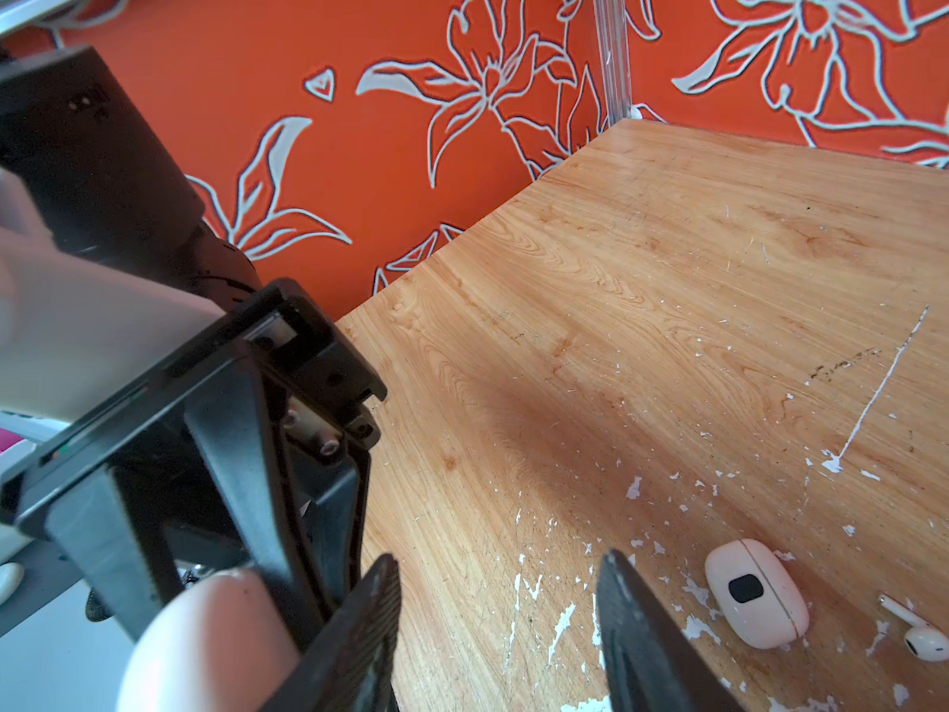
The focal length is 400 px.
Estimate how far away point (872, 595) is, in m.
0.244
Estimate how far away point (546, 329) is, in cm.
48.1
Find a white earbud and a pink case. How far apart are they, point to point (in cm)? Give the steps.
White earbud: pixel (926, 641), depth: about 21.8 cm
Pink case: pixel (768, 619), depth: about 23.5 cm
Gap in the image plane: about 7.5 cm
Depth gap = 23.5 - 21.8 = 1.7 cm
Straight-line distance = sqrt(gap in the image plane^2 + depth gap^2) = sqrt(7.5^2 + 1.7^2) = 7.7 cm
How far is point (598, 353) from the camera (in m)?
0.430
